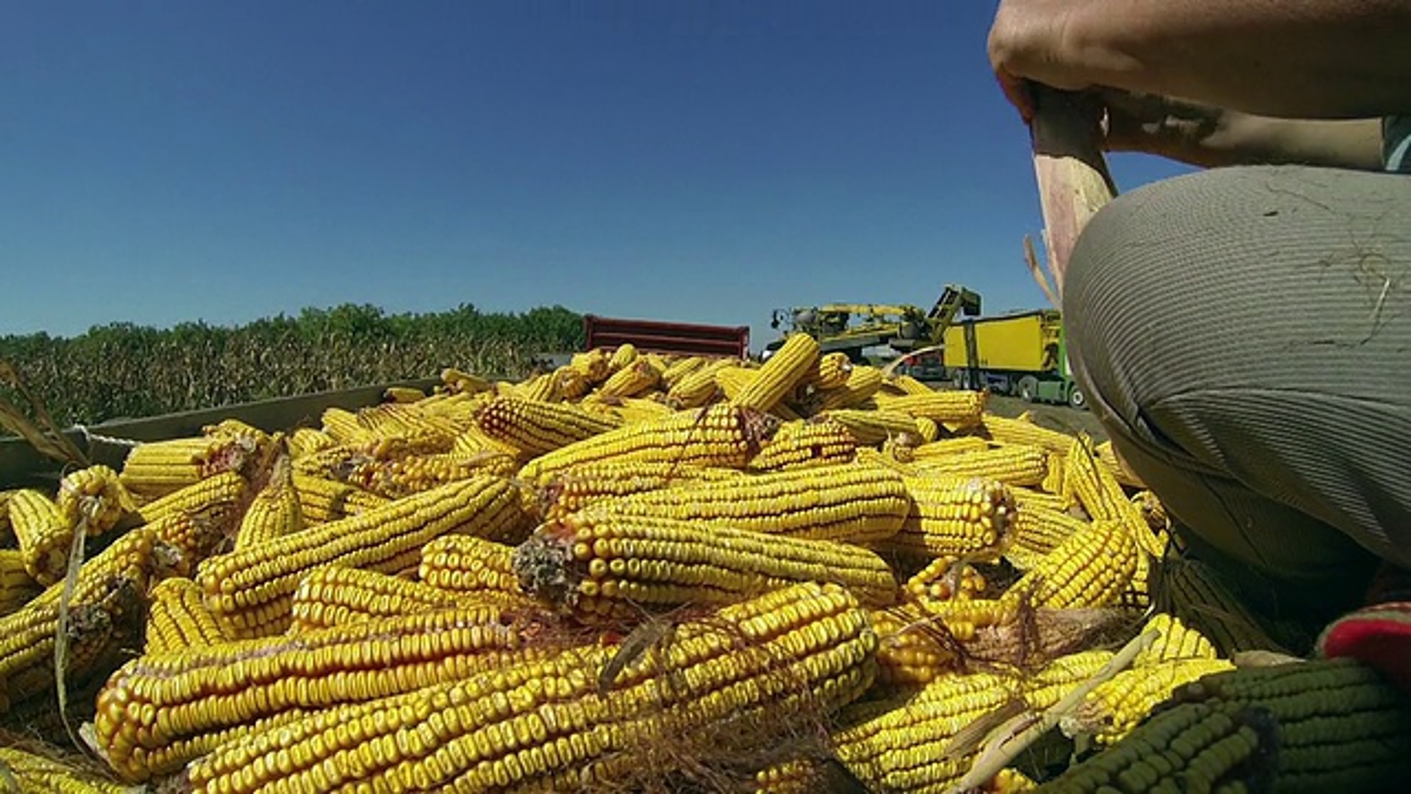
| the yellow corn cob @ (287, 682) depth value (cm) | 39.3 |
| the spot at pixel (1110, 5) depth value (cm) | 37.2 |
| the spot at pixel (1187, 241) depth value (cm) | 33.0 |
